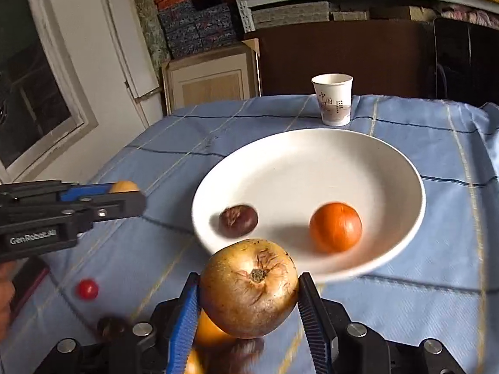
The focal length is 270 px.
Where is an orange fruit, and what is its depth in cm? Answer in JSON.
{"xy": [336, 226], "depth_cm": 21.4}
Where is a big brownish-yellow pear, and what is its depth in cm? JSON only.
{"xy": [249, 293], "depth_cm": 10.4}
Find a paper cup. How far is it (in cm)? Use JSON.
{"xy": [332, 99], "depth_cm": 40.8}
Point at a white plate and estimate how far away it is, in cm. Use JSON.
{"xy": [400, 160], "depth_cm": 27.8}
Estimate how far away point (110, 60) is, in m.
1.175
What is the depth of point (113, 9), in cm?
102.9
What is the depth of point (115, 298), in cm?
26.4
